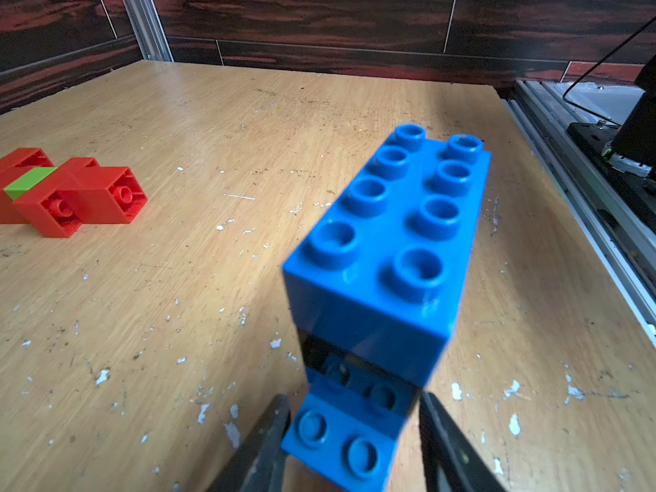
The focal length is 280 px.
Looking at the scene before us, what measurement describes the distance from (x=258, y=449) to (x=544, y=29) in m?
0.657

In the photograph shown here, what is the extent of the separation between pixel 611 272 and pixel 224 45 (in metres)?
0.693

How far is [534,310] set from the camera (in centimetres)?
17.5

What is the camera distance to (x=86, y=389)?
0.497 feet

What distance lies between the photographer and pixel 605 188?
26.7 cm

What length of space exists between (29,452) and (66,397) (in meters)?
0.022

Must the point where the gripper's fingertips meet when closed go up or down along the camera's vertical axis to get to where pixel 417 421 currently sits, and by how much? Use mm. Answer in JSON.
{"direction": "down", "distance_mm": 31}

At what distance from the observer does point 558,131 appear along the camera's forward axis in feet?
1.183

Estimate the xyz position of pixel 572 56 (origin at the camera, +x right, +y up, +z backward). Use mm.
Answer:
(428, 310, -453)

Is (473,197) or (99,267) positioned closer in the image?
(473,197)

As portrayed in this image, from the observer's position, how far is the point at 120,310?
18.5 cm

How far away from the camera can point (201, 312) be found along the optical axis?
18.2 cm

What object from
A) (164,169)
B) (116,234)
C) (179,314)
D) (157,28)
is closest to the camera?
(179,314)

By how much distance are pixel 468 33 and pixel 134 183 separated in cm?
55.1

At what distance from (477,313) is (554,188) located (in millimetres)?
195

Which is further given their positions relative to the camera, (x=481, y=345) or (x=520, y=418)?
(x=481, y=345)

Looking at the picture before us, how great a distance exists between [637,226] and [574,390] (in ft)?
0.618

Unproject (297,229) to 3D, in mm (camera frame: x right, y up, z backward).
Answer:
(-24, 13, -233)

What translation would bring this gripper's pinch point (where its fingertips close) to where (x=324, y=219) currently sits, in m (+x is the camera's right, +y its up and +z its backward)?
(-0.008, 0.056, 0.037)

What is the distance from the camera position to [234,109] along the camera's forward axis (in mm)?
409

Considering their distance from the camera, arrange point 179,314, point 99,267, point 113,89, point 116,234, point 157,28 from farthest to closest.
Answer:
point 157,28, point 113,89, point 116,234, point 99,267, point 179,314

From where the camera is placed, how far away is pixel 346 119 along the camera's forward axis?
1.268 feet

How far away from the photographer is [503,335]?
16.4cm

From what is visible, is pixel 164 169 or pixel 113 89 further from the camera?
pixel 113 89

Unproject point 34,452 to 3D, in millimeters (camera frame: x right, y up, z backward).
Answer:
(-132, -87, -134)

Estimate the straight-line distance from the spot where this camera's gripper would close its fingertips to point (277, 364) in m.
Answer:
0.072

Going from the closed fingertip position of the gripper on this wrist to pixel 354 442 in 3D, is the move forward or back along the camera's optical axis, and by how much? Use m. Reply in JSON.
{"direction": "back", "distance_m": 0.020}
